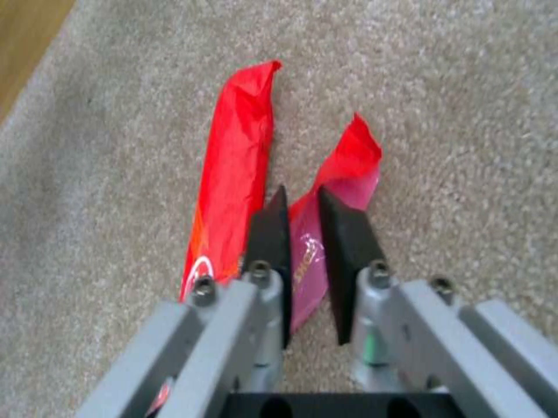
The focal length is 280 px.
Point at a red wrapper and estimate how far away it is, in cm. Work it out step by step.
Location: (241, 134)
Edge pixels: (201, 175), (263, 187)
Apparent size = sqrt((263 - 201)**2 + (187 - 175)**2) = 63 px
Real size ~ 3.6 cm
Depth = focal length * real size / apparent size = 280 * 3.6 / 63 = 16.0 cm
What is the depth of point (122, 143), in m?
0.259
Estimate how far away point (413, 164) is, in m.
0.147
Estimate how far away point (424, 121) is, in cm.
15.0
